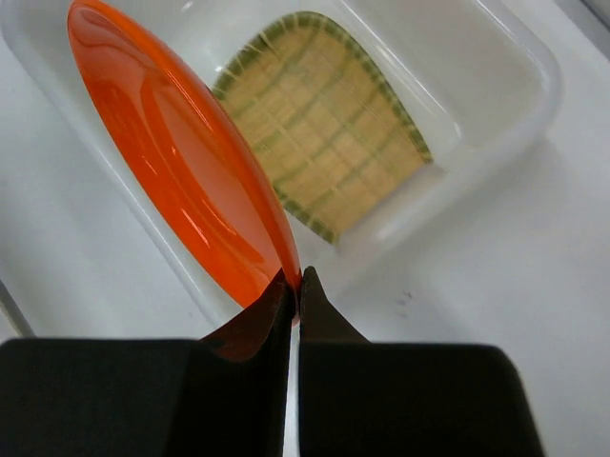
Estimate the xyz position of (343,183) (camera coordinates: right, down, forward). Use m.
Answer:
(0.029, -0.041, 0.365)

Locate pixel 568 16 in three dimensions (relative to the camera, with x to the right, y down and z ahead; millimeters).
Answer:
(243, -199, 352)

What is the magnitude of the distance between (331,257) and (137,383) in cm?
37.0

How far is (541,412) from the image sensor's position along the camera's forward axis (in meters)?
0.362

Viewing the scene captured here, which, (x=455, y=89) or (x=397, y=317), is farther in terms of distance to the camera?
(x=397, y=317)

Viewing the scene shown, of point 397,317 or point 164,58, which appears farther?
point 397,317

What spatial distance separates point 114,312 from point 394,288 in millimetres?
334

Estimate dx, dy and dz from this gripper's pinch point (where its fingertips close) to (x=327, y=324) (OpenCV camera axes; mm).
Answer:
(9, 4, -62)

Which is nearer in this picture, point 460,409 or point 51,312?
point 460,409

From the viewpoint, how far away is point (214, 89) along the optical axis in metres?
0.383

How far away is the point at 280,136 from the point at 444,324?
0.255 m

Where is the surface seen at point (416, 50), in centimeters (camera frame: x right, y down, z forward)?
(9.9, -16.8, 35.7)

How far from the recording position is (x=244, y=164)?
120mm

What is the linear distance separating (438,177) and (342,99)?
12.4 cm

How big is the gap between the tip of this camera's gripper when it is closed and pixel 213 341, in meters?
0.076

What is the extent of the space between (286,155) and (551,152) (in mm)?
258

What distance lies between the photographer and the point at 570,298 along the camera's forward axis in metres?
0.356

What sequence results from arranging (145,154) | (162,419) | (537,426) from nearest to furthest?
(162,419) < (145,154) < (537,426)

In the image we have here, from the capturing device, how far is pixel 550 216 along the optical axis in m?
0.358

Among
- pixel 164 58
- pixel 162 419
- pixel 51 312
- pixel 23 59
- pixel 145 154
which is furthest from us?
pixel 51 312

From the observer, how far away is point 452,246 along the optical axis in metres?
0.377

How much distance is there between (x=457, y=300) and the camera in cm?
37.7

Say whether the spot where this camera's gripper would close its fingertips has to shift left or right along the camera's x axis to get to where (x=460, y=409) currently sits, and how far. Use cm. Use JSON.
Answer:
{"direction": "right", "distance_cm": 1.8}

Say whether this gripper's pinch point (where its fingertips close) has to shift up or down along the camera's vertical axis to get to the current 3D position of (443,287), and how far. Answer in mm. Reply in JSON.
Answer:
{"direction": "down", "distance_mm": 43}

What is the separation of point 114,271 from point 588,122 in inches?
21.04

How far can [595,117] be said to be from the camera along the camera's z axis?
349 mm

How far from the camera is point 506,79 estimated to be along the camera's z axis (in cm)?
32.4
